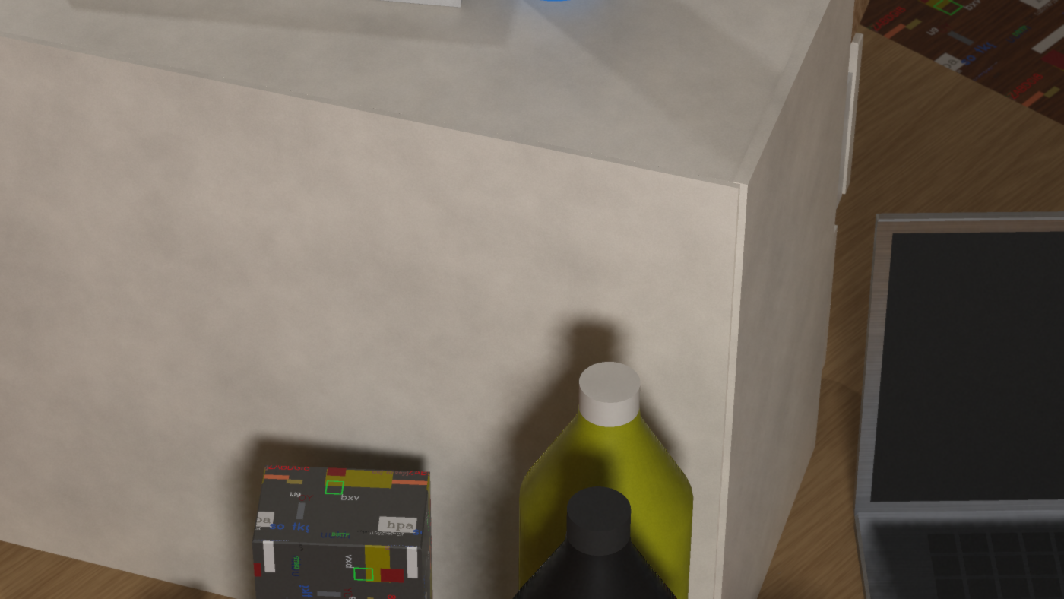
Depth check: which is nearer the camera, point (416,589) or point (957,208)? point (416,589)
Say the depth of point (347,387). 1.71 m
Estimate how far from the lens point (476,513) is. 1.74 m
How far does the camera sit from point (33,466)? 1.83 m
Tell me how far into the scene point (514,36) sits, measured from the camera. 1.63 m
